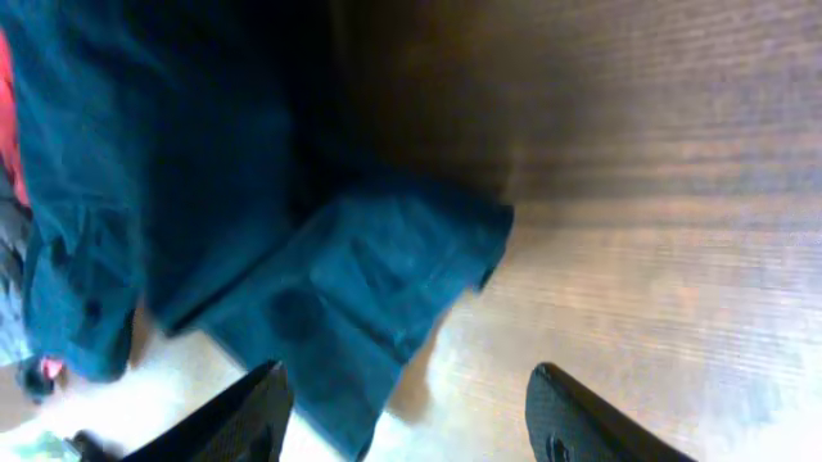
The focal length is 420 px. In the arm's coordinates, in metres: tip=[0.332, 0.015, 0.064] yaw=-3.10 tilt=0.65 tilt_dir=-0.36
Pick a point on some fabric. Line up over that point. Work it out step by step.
Fabric: pixel (221, 209)
Going straight down, the gripper lands at: (525, 291)
Gap right in the image ~ -0.092 m
Gap up in the image ~ 0.030 m
Image right, in the arm's axes = (cos(yaw), sin(yaw)) = (cos(-3.10), sin(-3.10)) = (-0.999, -0.042)
Image up, in the arm's axes = (-sin(yaw), cos(yaw)) = (0.042, -0.999)
Move = gap right * image right + gap up * image up = -0.092 * (-0.999, -0.042) + 0.030 * (0.042, -0.999) = (0.093, -0.026) m
Target = tip + move = (0.332, 0.015) + (0.093, -0.026) = (0.425, -0.011) m
Distance to move = sqrt(0.093**2 + (-0.026)**2) = 0.097 m
Already lined up (within 0.02 m)? 0.097 >= 0.02, so no
